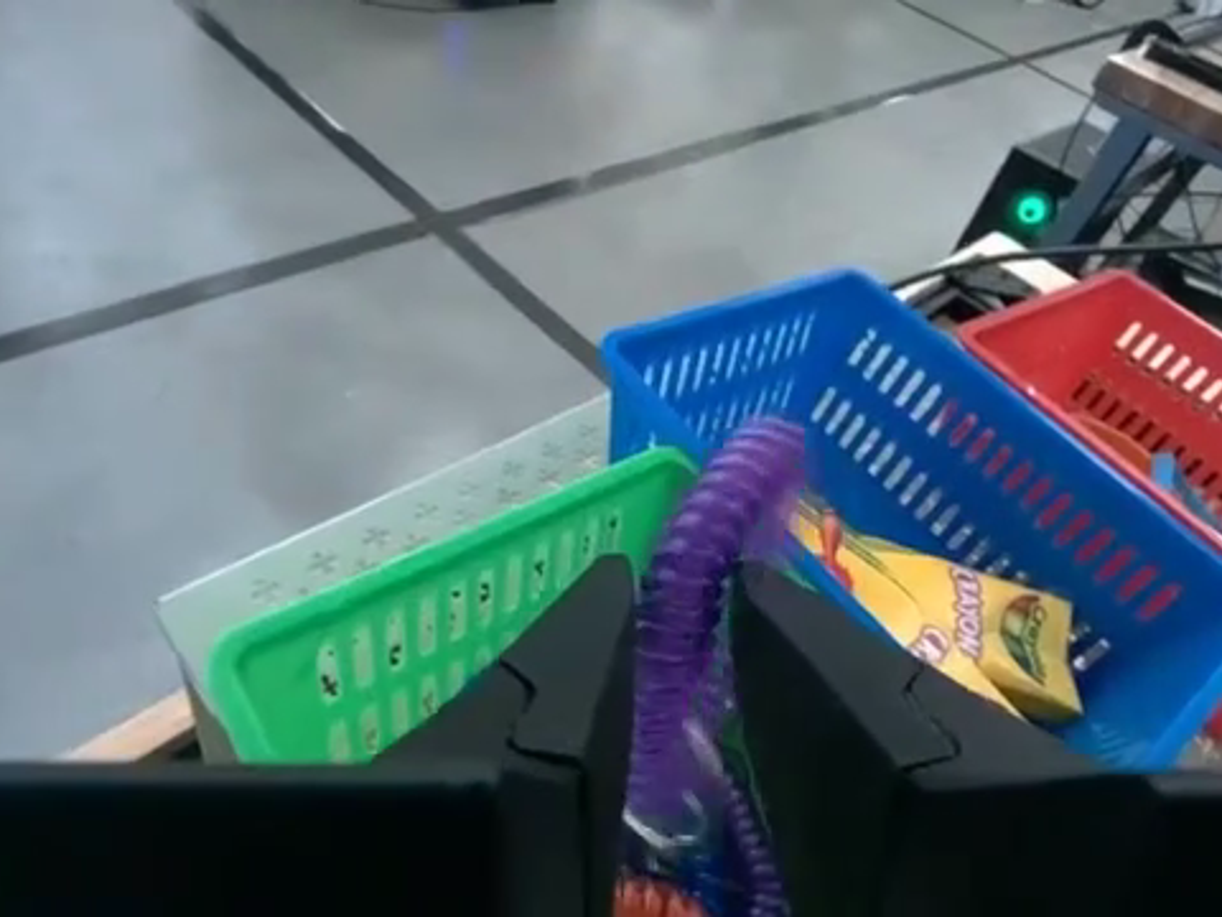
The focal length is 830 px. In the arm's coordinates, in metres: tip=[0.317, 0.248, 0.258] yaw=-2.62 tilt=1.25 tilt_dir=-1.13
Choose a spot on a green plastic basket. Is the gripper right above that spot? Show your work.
Green plastic basket: pixel (434, 625)
Spot straight below the gripper: (673, 629)
Error right in the image ~ -0.033 m
Error up in the image ~ 0.036 m
Image right, in the arm's axes = (cos(yaw), sin(yaw)) = (cos(-2.62), sin(-2.62)) = (-0.867, -0.498)
Image up, in the arm's axes = (-sin(yaw), cos(yaw)) = (0.498, -0.867)
Move = error right * image right + error up * image up = -0.033 * (-0.867, -0.498) + 0.036 * (0.498, -0.867) = (0.047, -0.015) m
Target = tip + move = (0.317, 0.248) + (0.047, -0.015) = (0.364, 0.233) m
Distance to move = sqrt(0.047**2 + (-0.015)**2) = 0.049 m
Lined up (within 0.02 m)? 0.049 >= 0.02, so no
